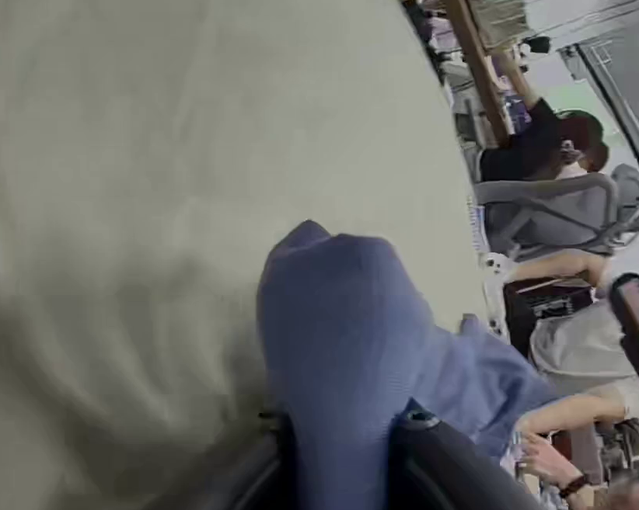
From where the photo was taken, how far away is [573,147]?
156.3cm

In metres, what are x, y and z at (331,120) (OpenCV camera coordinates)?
(0.009, -0.100, 0.320)

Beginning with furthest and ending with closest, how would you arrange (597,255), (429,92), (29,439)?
(597,255) > (429,92) > (29,439)

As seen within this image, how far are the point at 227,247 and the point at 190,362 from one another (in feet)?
0.17

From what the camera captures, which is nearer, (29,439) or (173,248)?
(29,439)

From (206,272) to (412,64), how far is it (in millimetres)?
822

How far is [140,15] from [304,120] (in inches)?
5.49

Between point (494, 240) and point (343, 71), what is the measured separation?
4.300 feet

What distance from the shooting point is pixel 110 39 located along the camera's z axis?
13.6 centimetres

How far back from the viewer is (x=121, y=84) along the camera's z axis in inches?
5.46

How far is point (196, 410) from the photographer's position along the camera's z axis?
0.14 meters

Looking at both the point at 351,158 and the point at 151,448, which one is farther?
the point at 351,158

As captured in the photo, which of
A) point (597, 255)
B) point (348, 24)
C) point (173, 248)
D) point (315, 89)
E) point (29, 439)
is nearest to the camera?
point (29, 439)

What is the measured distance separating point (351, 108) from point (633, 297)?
0.916ft

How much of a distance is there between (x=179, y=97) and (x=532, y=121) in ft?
5.67

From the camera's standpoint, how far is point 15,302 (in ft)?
0.30

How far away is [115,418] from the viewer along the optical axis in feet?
0.36

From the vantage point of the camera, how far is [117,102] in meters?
0.14

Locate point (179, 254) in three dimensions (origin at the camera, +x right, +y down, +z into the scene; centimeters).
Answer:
(-4.9, 0.0, 15.0)

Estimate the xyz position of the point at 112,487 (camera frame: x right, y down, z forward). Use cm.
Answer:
(-5.5, 6.4, 10.1)

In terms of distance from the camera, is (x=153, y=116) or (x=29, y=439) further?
(x=153, y=116)

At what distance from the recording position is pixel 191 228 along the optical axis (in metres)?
0.16

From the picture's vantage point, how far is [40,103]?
0.11 meters
